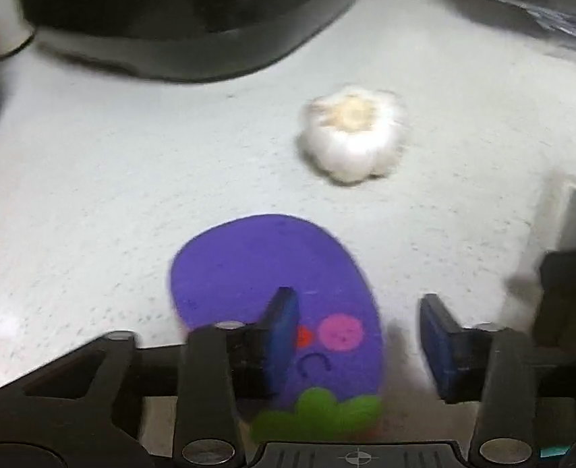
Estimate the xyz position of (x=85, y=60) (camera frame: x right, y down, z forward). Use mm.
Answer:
(-193, -155, 422)

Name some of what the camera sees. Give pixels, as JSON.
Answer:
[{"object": "purple sponge", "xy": [274, 278]}]

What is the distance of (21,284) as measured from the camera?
0.794 ft

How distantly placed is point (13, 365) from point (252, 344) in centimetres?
16.6

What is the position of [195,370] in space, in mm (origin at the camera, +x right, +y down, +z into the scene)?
(-17, 25, 88)

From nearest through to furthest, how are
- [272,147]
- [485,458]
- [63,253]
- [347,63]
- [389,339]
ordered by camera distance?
[485,458] → [389,339] → [63,253] → [272,147] → [347,63]

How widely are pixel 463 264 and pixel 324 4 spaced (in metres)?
0.251

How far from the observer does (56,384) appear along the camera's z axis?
81 mm

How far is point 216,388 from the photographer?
0.082 metres

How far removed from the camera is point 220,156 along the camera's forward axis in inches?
11.56

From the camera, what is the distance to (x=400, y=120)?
9.95 inches

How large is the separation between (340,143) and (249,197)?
0.184ft

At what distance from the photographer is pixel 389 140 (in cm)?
24.7

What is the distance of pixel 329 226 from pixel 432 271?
55 mm

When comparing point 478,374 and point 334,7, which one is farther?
point 334,7

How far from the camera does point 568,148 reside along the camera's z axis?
259 millimetres

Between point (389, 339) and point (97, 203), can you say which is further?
point (97, 203)

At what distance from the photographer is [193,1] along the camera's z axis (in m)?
0.303
